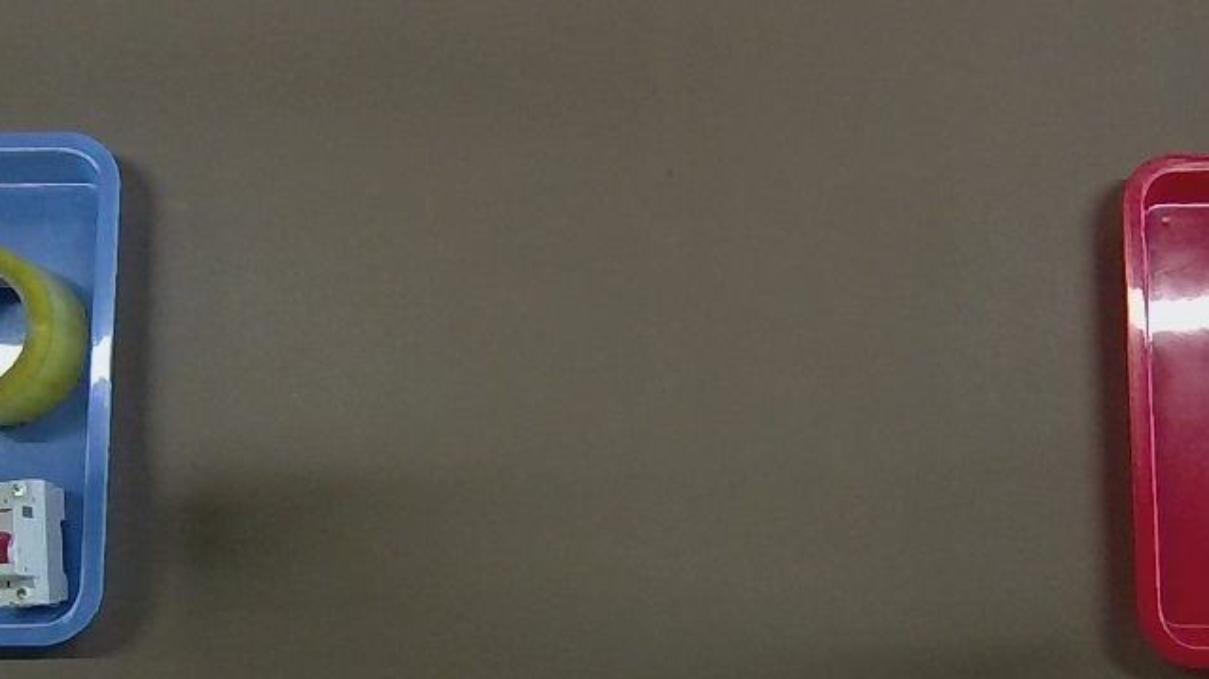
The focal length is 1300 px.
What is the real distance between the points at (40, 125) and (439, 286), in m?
0.293
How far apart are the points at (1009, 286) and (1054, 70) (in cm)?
15.4
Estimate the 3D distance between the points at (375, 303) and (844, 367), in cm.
31.8
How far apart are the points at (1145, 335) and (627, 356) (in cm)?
33.8
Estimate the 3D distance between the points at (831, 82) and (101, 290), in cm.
50.5
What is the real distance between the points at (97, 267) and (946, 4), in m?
0.597
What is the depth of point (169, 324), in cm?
86.9
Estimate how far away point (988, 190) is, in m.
0.881
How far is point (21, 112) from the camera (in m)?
0.882
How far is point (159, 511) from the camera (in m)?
0.849
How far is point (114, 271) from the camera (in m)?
0.843
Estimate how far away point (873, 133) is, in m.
0.882
